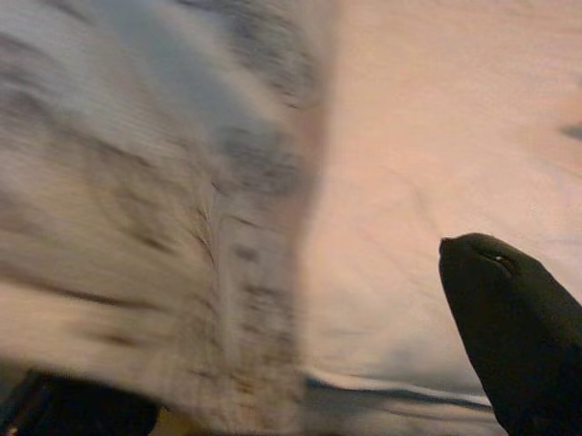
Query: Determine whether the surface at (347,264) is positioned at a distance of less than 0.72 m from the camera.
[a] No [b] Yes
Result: [b] Yes
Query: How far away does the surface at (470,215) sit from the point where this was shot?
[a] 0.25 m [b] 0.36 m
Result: [b] 0.36 m
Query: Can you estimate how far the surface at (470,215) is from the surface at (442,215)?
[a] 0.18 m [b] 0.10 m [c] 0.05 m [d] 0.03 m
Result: [d] 0.03 m
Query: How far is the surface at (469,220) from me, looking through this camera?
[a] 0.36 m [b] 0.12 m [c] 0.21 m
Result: [a] 0.36 m
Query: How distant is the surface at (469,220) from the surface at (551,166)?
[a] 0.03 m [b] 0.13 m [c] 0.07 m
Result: [b] 0.13 m
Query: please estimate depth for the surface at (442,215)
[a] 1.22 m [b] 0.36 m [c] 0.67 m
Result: [b] 0.36 m
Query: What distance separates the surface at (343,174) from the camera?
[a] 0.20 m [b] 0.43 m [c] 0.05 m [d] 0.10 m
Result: [b] 0.43 m
